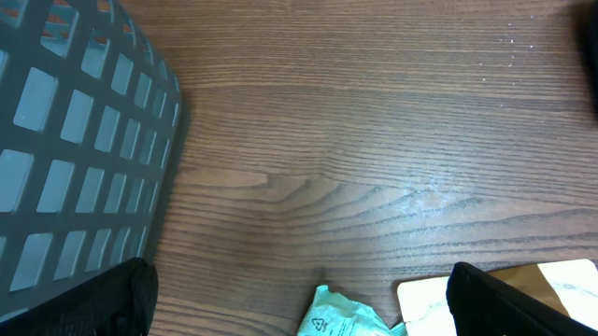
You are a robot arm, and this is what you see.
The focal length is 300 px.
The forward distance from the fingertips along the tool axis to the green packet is 8.8 cm.
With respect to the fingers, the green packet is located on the right.
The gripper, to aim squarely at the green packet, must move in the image down.
